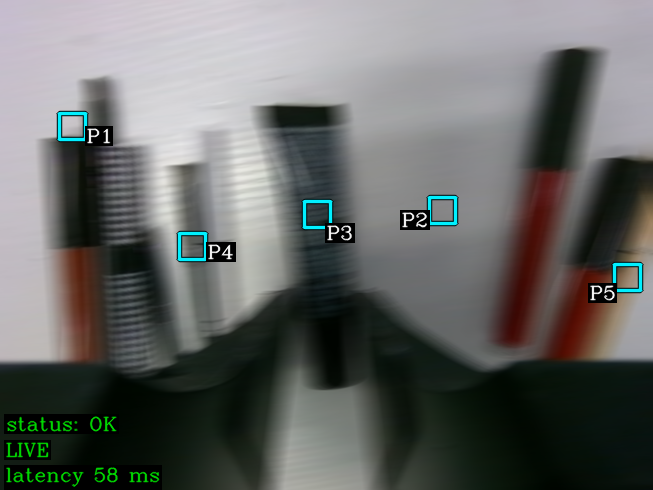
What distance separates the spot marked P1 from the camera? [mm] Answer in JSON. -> {"value_mm": 144}
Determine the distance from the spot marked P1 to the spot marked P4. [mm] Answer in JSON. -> {"value_mm": 62}
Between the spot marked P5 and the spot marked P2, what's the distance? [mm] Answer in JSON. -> {"value_mm": 70}
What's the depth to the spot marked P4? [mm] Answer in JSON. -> {"value_mm": 145}
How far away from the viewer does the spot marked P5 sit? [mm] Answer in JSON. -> {"value_mm": 141}
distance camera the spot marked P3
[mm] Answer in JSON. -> {"value_mm": 130}
